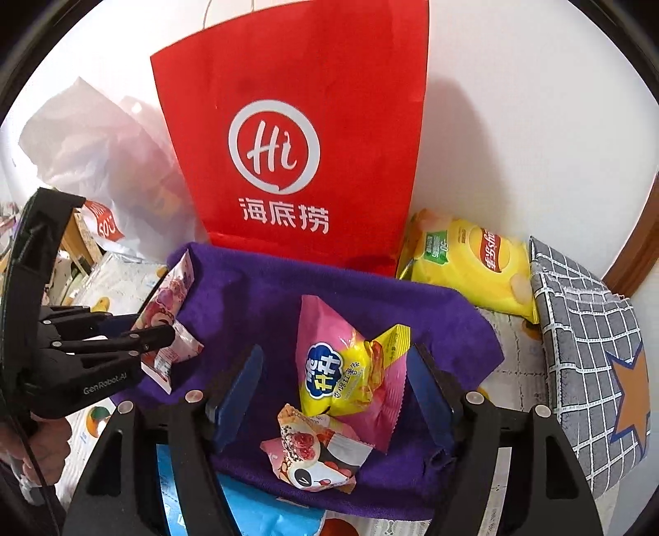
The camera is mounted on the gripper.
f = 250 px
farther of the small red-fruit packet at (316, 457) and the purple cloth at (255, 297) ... the purple cloth
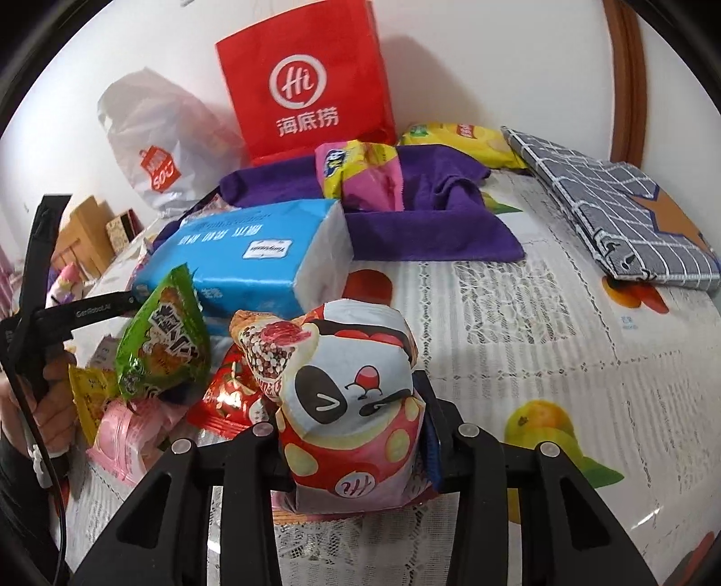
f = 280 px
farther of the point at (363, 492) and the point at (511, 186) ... the point at (511, 186)
